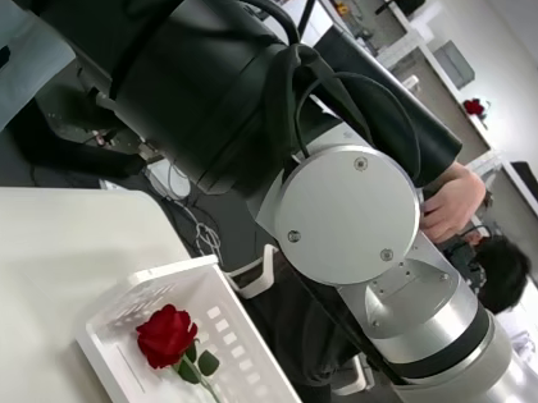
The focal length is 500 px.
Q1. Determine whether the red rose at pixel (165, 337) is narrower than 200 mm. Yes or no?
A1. yes

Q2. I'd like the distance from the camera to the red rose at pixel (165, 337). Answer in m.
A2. 0.70 m

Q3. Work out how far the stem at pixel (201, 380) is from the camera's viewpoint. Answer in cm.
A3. 77 cm

